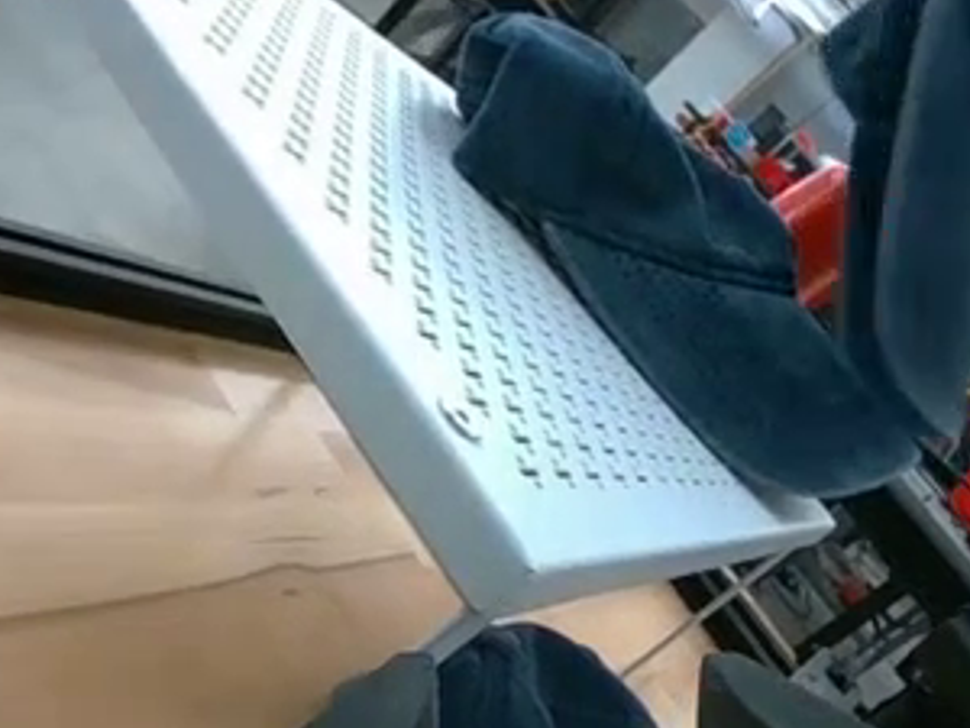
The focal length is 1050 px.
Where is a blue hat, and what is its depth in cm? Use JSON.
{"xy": [657, 231], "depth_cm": 32.4}
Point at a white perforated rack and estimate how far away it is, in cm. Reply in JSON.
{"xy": [567, 496], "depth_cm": 18.5}
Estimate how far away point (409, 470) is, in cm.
16.2
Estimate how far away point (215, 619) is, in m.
0.341
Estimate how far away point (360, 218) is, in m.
0.203
